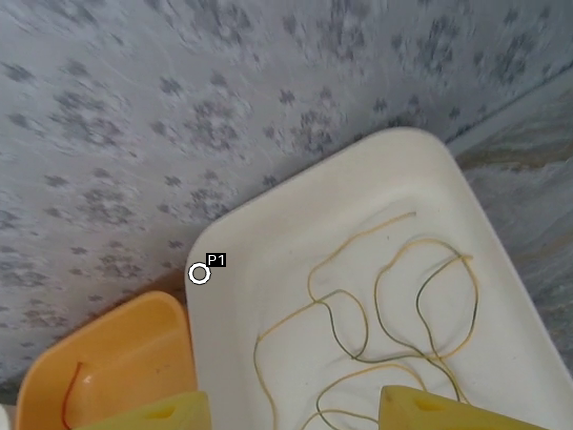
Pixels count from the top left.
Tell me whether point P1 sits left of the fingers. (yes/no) yes
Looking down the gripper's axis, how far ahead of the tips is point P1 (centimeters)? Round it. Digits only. 27
